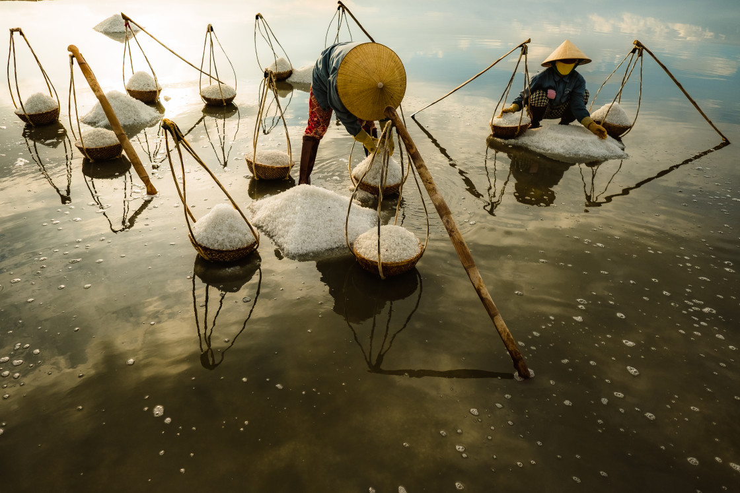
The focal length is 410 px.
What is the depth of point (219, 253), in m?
2.27
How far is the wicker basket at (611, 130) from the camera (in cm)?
423.4
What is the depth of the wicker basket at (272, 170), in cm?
326.2
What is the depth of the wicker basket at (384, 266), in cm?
214.6
